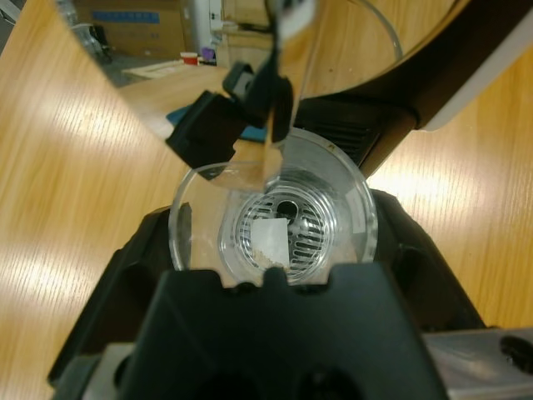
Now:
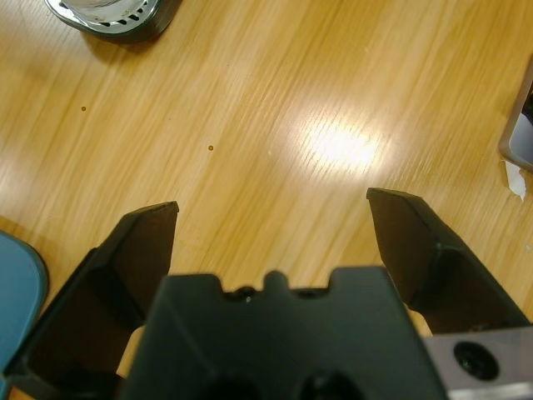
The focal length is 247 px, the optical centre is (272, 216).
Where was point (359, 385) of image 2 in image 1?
on the gripper
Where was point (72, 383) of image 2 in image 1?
on the gripper
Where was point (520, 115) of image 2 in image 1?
out of view
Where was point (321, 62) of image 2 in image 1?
[510, 243]
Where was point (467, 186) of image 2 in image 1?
out of view
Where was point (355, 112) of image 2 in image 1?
out of view
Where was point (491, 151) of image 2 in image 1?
out of view
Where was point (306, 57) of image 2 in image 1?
[490, 242]
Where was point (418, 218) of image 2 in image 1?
on the gripper
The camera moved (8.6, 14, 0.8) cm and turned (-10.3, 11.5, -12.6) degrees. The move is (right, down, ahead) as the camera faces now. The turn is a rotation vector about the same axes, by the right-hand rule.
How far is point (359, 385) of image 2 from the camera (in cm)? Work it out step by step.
In image 1: it moves with the camera, so can't triangulate
Depth by eye ≈ 3.8 cm
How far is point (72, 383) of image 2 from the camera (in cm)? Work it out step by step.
In image 1: it moves with the camera, so can't triangulate
Depth by eye ≈ 5.6 cm
